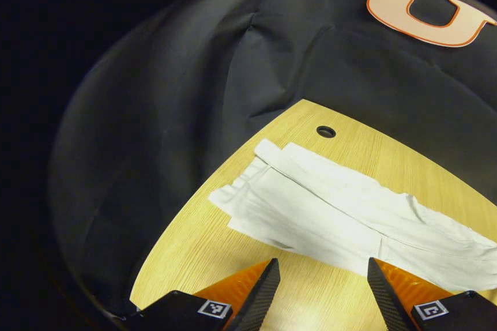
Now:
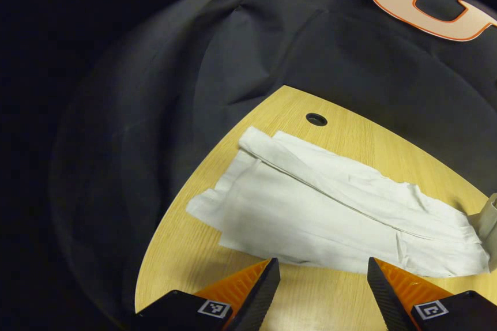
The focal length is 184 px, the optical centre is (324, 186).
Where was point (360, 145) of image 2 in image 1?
[365, 156]
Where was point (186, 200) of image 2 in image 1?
[206, 192]
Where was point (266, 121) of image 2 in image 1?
[280, 133]
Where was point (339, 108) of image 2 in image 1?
[352, 120]
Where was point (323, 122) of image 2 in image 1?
[332, 134]
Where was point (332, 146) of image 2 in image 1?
[335, 156]
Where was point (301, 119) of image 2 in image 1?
[311, 131]
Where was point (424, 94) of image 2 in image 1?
[430, 106]
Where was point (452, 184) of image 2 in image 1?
[464, 198]
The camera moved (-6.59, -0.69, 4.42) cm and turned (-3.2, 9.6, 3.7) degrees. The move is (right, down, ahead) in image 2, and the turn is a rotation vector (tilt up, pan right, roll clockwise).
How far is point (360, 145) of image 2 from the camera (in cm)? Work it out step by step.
Same point in image 1: (365, 156)
Lens distortion: too large to triangulate
Depth ≈ 43.0 cm
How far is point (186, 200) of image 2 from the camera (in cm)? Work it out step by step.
Same point in image 1: (206, 192)
Lens distortion: too large to triangulate
Depth ≈ 18.3 cm
